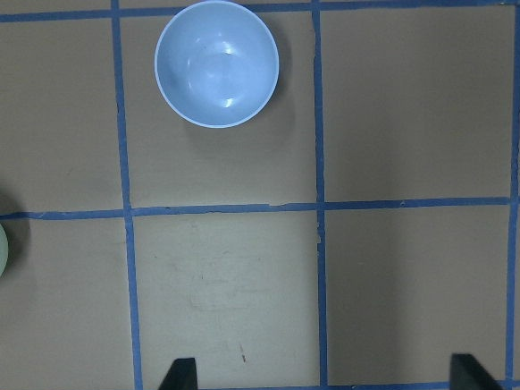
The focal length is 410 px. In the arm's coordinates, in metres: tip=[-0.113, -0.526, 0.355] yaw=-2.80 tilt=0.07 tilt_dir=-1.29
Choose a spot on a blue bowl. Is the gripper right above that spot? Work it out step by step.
Blue bowl: at (217, 53)
Where the gripper would land: (299, 247)
Error right in the image ≈ -0.093 m
Error up in the image ≈ 0.238 m
Image right, in the arm's axes = (cos(yaw), sin(yaw)) = (cos(-2.80), sin(-2.80)) = (-0.942, -0.335)
Image up, in the arm's axes = (-sin(yaw), cos(yaw)) = (0.335, -0.942)
Move = error right * image right + error up * image up = -0.093 * (-0.942, -0.335) + 0.238 * (0.335, -0.942) = (0.167, -0.193) m
Target = tip + move = (-0.113, -0.526) + (0.167, -0.193) = (0.054, -0.719) m
Length of the move = sqrt(0.167^2 + (-0.193)^2) = 0.255 m
Lined up (within 0.02 m)? 0.255 >= 0.02, so no
